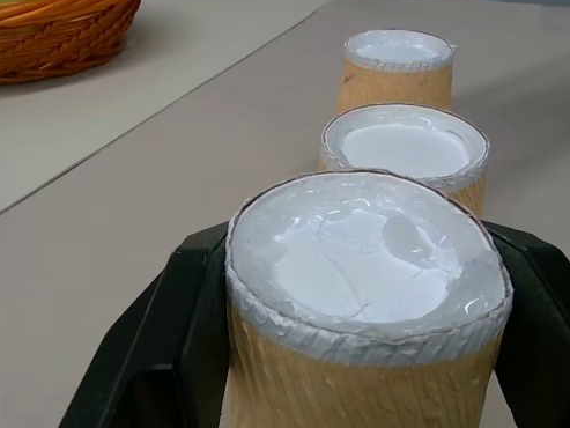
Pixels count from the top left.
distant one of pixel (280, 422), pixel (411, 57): pixel (411, 57)
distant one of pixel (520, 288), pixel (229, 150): pixel (229, 150)
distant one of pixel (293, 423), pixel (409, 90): pixel (409, 90)
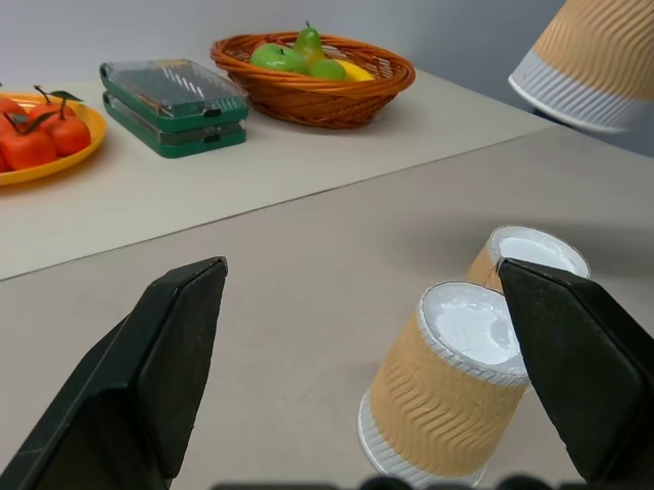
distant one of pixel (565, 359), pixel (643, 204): pixel (643, 204)
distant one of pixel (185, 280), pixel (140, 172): pixel (140, 172)
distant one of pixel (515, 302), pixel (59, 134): pixel (59, 134)
